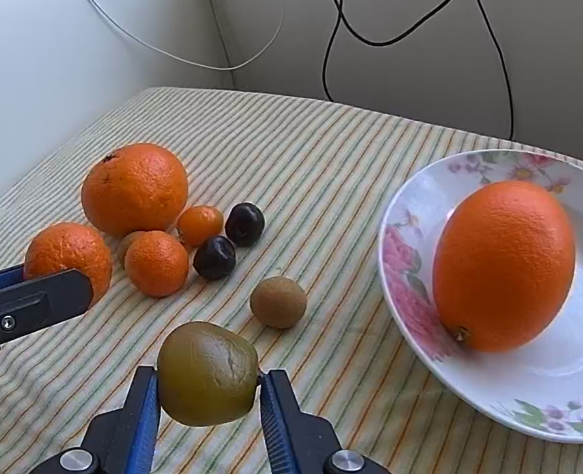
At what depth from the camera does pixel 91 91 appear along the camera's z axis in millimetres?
440

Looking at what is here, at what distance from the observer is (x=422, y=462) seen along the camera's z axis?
14.4 cm

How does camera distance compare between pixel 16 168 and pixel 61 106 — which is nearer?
pixel 16 168

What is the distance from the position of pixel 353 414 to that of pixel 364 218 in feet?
0.41

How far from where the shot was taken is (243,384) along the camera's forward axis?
0.357 ft

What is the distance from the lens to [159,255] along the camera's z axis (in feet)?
0.71

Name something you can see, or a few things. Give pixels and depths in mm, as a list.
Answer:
- kiwi (206, 372): 106 mm

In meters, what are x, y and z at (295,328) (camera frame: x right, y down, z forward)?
(0.003, 0.045, 0.205)

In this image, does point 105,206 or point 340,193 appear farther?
point 340,193

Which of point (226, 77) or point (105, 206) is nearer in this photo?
point (105, 206)

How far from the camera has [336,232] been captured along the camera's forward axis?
252mm

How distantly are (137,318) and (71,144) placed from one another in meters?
0.29

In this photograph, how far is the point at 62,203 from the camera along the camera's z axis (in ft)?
1.07

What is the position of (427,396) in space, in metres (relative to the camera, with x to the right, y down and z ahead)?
(0.061, 0.066, 0.166)

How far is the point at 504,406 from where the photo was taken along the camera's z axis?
0.431 feet

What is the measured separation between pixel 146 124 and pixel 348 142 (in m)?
0.21

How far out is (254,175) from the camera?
0.998ft

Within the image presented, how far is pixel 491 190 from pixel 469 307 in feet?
0.16
